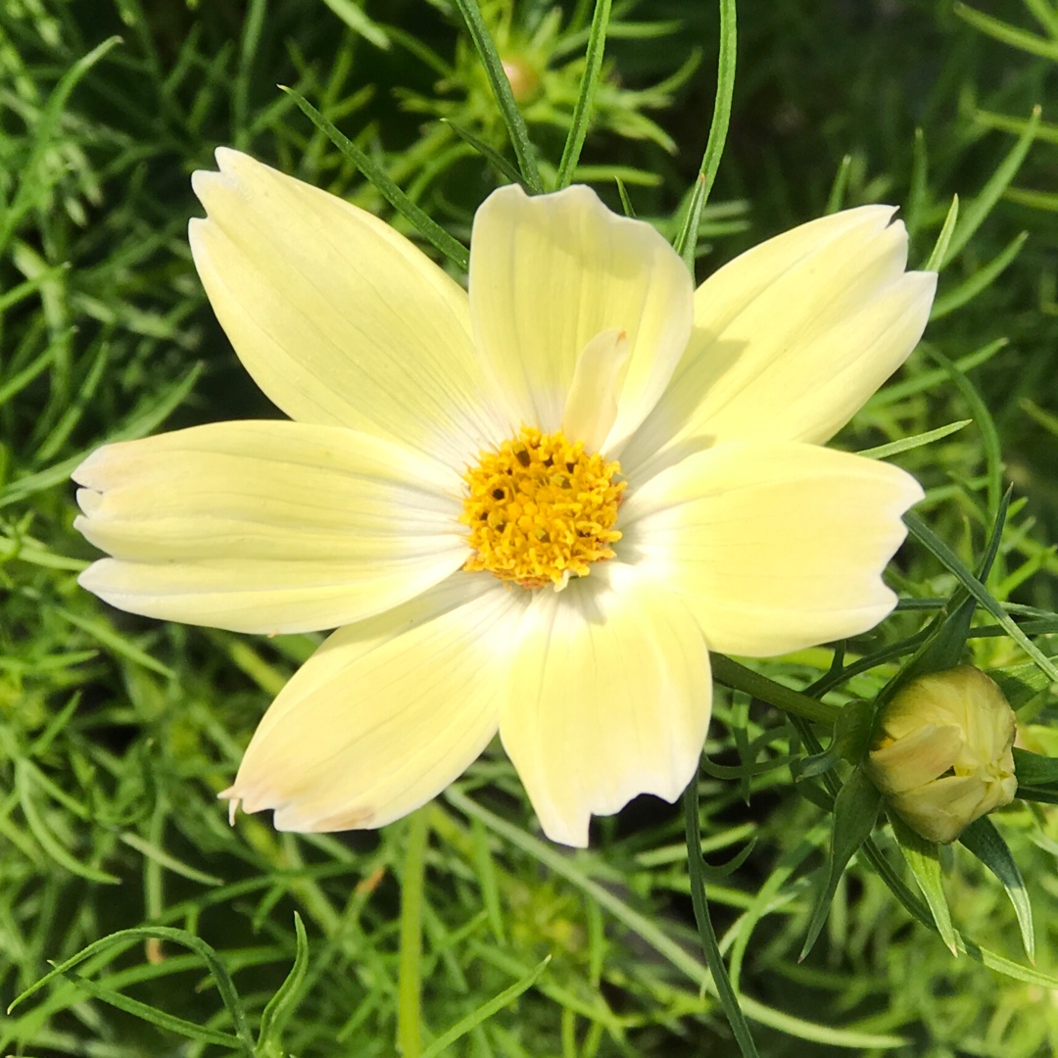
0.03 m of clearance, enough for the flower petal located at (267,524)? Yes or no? yes
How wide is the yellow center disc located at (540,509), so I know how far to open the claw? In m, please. The yellow center disc located at (540,509): about 0.012 m.
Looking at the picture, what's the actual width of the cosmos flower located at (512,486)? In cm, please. Best guess: 6.8 cm.
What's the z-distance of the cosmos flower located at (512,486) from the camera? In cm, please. 15.2 cm or so.
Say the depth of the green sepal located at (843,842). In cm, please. Looks like 13.2 cm.
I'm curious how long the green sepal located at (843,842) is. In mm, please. Around 14 mm long.
